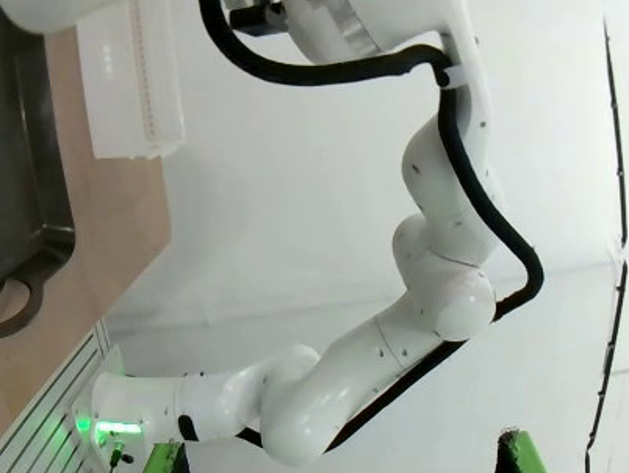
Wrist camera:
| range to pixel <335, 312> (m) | 1.77 |
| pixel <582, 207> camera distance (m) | 1.56 |
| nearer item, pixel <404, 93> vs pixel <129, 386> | pixel <129, 386> |
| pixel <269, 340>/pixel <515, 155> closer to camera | pixel <515, 155> |
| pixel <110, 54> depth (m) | 0.63 |
